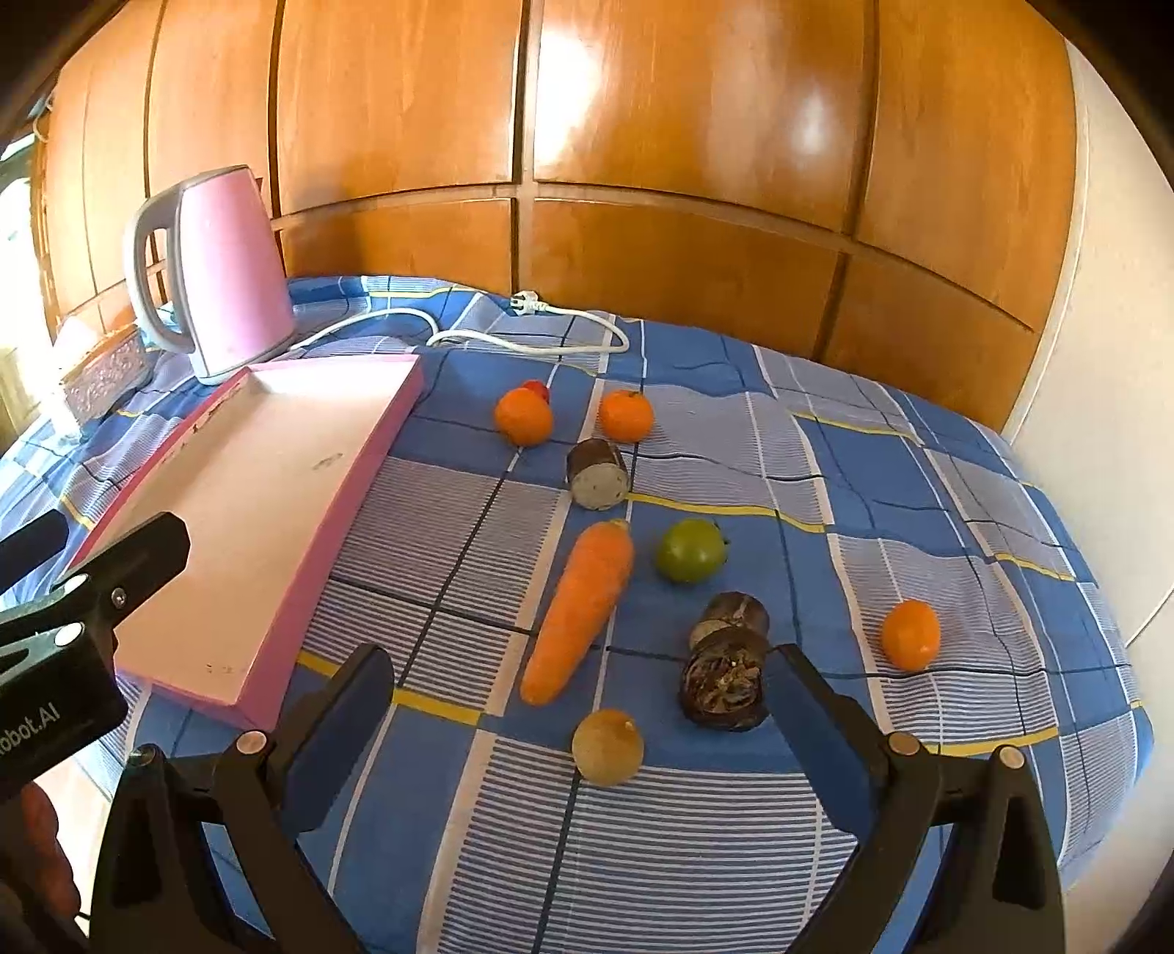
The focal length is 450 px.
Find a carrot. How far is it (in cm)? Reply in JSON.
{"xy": [593, 581], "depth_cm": 18.8}
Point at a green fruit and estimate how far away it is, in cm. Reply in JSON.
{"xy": [690, 551], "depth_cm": 20.5}
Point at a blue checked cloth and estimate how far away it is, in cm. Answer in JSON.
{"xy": [853, 498], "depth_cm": 27.5}
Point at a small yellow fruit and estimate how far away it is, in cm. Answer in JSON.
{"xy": [605, 746], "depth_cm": 13.6}
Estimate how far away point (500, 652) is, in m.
0.181
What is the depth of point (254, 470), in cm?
25.2
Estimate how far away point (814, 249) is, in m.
0.398
